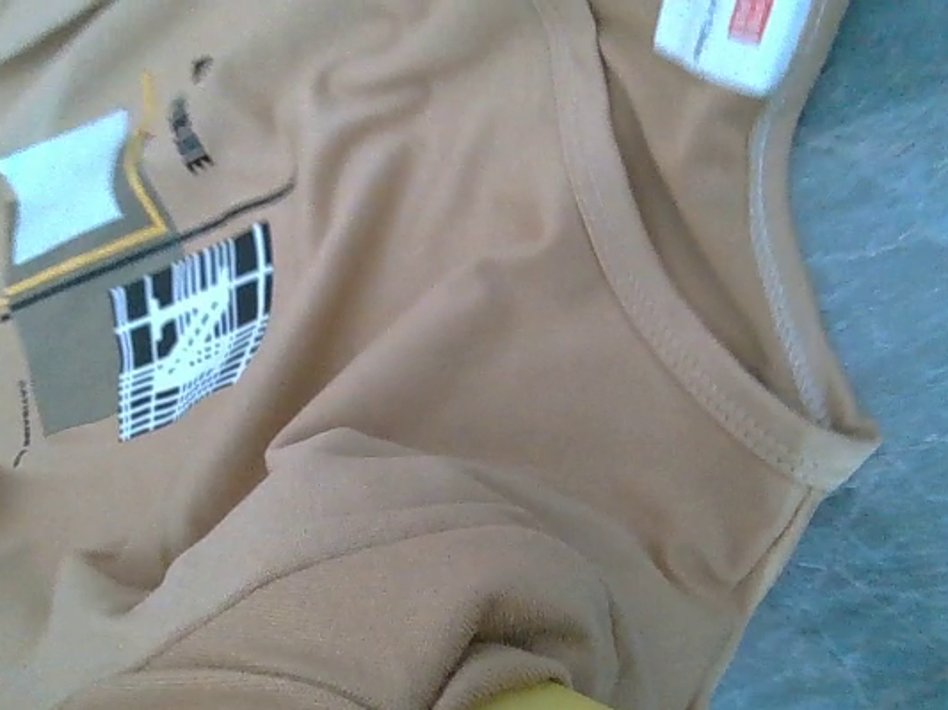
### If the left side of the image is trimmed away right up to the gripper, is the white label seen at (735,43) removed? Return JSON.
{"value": "no"}

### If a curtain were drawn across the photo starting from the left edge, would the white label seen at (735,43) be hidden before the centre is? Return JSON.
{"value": "no"}

